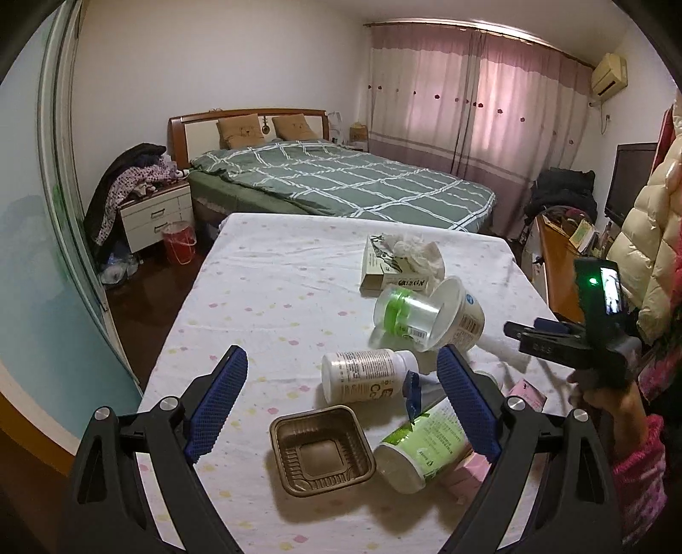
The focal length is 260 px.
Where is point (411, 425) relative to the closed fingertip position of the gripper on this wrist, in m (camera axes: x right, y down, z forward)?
(0.054, 0.071, 0.036)

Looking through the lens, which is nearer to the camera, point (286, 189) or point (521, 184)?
point (286, 189)

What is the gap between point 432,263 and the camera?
14.63 inches

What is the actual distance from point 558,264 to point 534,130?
6.906ft

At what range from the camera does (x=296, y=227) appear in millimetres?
496

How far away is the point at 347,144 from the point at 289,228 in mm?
3454

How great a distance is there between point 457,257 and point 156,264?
6.458 ft

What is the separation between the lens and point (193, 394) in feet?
0.244

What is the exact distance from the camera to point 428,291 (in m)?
0.378

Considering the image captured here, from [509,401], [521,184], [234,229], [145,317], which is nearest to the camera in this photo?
[509,401]

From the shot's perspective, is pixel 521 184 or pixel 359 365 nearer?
pixel 359 365

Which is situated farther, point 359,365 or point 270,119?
point 270,119

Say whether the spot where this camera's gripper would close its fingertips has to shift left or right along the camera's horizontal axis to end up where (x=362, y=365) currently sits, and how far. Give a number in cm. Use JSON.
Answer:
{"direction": "right", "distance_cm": 2.1}

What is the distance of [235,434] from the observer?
7.62 inches

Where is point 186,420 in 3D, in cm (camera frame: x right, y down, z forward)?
(-4.8, 4.4, 6.4)

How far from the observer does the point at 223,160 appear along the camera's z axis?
5.724 feet

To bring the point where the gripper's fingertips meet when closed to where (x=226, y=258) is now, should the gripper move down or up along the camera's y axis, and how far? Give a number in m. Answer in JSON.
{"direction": "up", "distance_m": 0.073}

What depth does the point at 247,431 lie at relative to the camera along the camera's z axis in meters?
0.199

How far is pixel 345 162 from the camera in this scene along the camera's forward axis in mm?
2147

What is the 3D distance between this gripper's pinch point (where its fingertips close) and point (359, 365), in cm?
9.8

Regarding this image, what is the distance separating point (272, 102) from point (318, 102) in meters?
0.694

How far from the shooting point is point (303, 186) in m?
1.381

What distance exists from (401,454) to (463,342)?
0.149 meters

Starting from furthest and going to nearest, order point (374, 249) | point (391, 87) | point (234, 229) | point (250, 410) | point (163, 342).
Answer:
1. point (391, 87)
2. point (163, 342)
3. point (234, 229)
4. point (374, 249)
5. point (250, 410)

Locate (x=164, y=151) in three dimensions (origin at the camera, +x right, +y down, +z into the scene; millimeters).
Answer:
(-1320, -977, 1481)

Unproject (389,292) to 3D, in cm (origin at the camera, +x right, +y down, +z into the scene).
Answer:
(5.9, 1.3, 30.1)

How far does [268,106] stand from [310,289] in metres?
2.726
